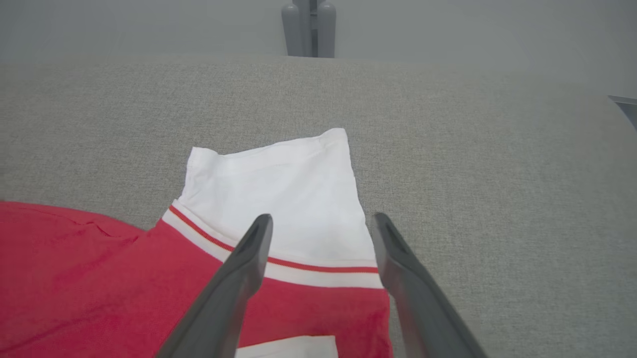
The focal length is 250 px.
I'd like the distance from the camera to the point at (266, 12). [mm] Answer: 515 mm
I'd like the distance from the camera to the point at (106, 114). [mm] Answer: 230 mm
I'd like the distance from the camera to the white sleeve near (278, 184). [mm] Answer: 193 mm
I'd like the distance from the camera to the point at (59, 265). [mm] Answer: 166 mm
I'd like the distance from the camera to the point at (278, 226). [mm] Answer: 179 mm
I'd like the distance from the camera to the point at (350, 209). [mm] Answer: 185 mm
